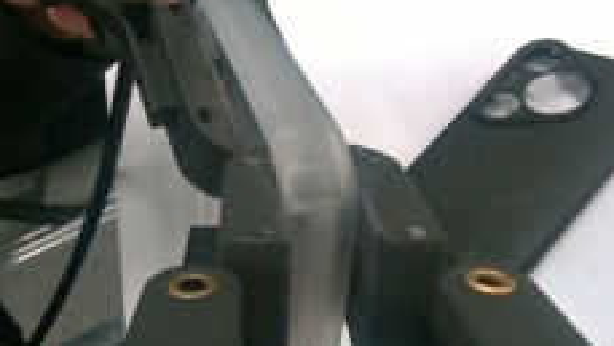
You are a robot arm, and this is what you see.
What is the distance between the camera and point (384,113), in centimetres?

33.6 centimetres

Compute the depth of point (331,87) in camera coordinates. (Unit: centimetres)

36.6 centimetres

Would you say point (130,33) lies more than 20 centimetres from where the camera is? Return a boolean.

False

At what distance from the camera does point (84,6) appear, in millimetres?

134 millimetres

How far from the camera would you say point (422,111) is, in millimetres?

327 millimetres

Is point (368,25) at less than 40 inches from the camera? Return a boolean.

True

